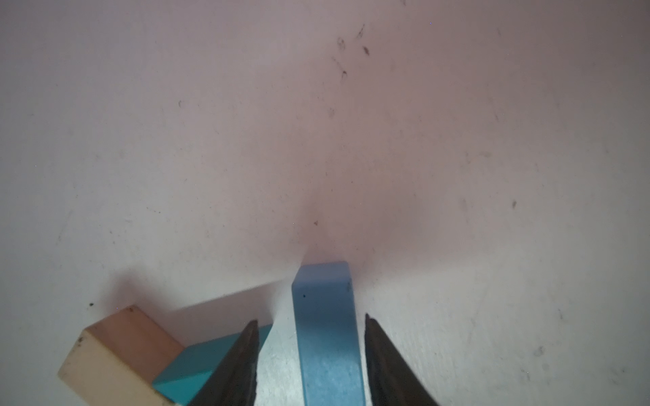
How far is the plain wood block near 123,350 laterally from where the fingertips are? 103 mm left
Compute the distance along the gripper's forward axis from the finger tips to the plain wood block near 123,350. 12 mm
